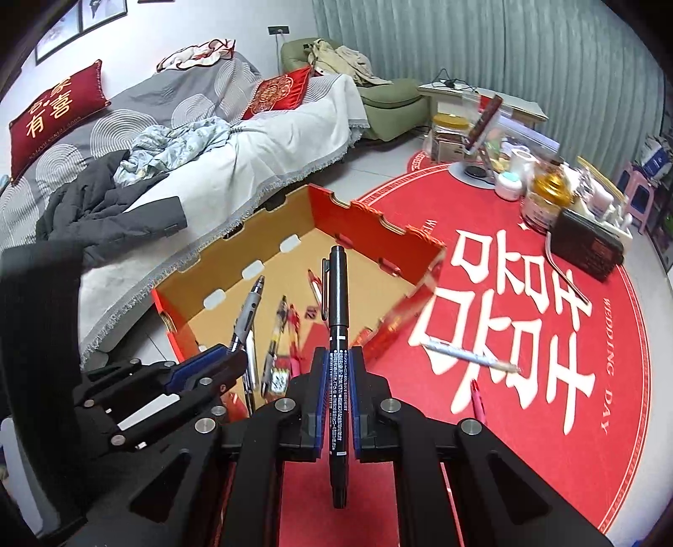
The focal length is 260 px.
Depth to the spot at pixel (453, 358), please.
276 millimeters.

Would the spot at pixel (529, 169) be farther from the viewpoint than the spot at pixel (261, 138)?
No.

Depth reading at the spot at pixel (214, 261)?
342 millimeters.

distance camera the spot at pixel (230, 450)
64 millimeters.

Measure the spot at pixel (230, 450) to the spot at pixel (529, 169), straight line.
652 millimeters.

